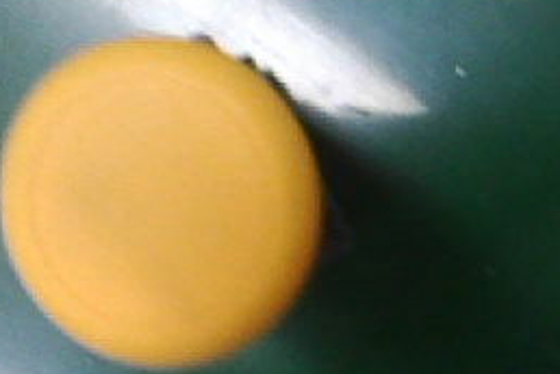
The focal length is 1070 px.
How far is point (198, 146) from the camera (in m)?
0.12
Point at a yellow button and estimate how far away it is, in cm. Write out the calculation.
Pixel: (159, 183)
Edges: (161, 40), (161, 366)
Size in the image = 366 − 40 = 326 px
True size ≈ 3.8 cm
Depth = focal length × true size / size in the image = 1070 × 3.8 / 326 = 12.5 cm
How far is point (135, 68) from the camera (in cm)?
12.2
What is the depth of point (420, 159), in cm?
19.5
